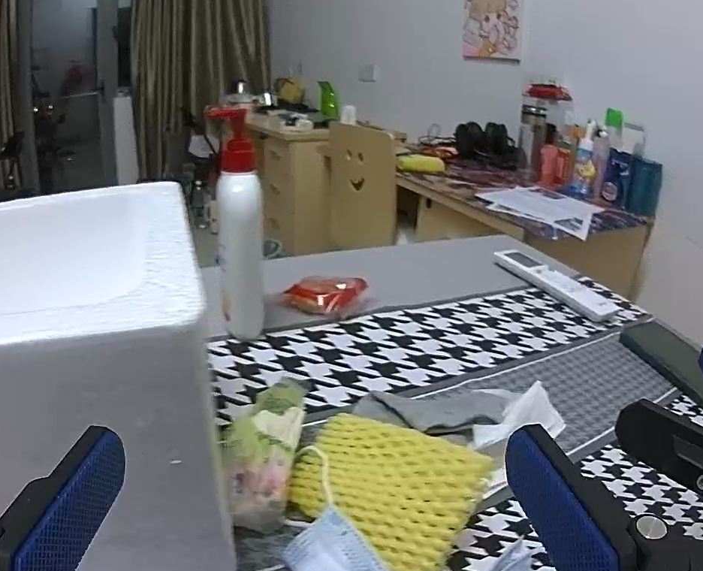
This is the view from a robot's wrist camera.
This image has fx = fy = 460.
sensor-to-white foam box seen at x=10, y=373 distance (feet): 0.3
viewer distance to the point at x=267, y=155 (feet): 6.9
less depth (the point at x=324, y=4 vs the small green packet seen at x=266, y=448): small green packet seen at x=266, y=448
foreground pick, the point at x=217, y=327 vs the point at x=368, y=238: point at x=217, y=327
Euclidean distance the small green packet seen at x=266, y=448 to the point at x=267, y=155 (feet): 6.6
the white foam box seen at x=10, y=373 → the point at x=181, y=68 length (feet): 12.5
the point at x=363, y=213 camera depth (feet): 4.3
